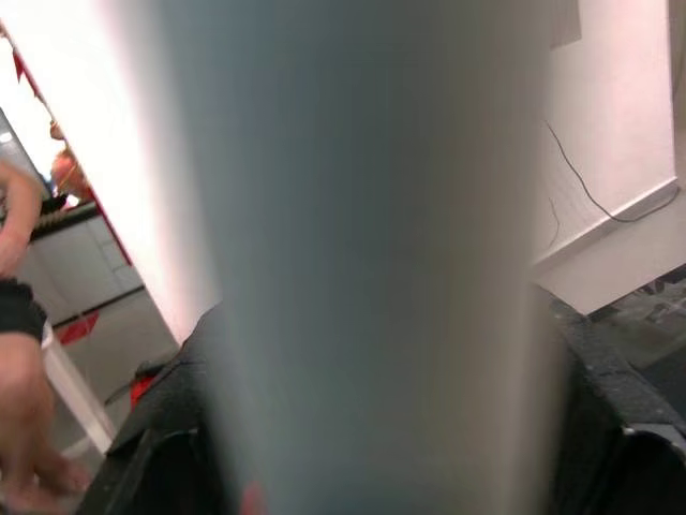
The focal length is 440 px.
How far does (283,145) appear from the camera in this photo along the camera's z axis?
52mm

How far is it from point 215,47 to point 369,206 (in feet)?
0.084

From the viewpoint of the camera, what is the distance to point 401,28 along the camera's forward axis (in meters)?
0.046

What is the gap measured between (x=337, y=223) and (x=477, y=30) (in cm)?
2.6

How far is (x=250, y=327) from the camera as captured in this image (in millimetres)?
59

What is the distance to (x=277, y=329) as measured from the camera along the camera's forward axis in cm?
5.8

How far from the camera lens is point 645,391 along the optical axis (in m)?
0.064

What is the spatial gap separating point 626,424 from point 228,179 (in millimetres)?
61

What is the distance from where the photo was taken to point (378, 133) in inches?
1.96

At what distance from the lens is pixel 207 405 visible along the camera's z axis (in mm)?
65

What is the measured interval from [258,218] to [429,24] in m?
0.030

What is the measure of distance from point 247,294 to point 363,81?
31 mm

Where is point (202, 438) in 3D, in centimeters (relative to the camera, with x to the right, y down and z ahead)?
(-2.1, 2.7, 6.3)

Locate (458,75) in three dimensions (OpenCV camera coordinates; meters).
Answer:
(0.013, -0.020, 0.048)

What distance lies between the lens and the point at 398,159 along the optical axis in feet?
0.166

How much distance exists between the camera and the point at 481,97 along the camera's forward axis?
49 mm

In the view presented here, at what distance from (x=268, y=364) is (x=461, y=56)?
0.045 m

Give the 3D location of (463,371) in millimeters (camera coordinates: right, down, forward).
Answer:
(16, 16, 57)
